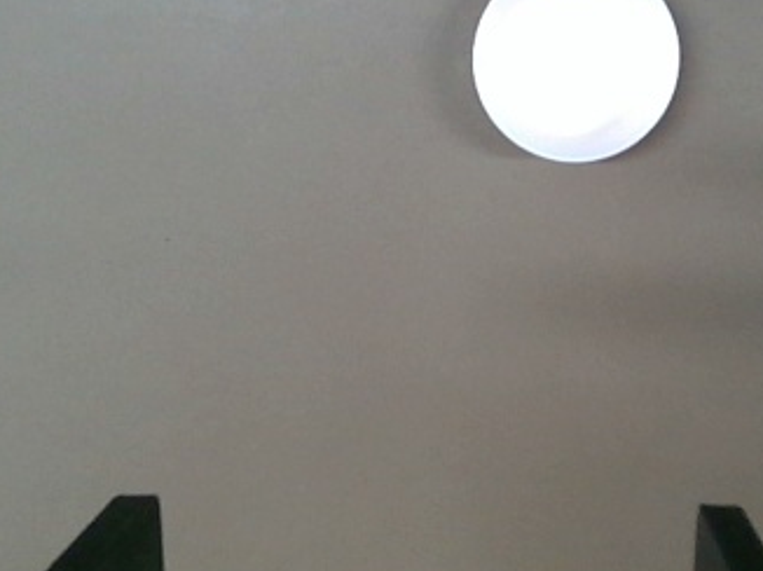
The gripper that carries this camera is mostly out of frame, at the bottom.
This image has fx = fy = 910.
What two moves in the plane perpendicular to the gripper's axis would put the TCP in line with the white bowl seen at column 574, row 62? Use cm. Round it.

6 centimetres right, 12 centimetres up

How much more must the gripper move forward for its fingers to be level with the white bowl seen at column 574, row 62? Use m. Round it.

0.41 metres

